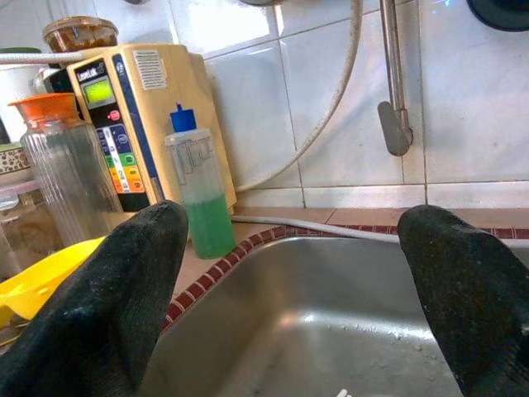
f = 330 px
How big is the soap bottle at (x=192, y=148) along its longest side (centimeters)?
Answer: 20.4
